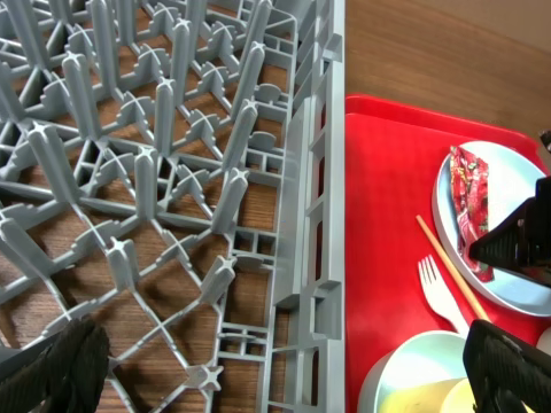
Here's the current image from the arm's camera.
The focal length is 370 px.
(1) Depth estimate for the rack at <313, 172>, please.
Solution: 0.259 meters
(2) does the plate at <526, 295> sit closer to the lens than point <521, 234> does
(yes/no)
Solution: no
(3) If you stretched a string from the rack at <313, 172> straight to point <208, 117>, how long would it be?
Solution: 0.100 meters
(4) Which has the larger distance to the camera, point <39, 350> or point <6, 235>?
Solution: point <6, 235>
(5) What's the camera depth reading for point <21, 301>?
Solution: 0.235 meters
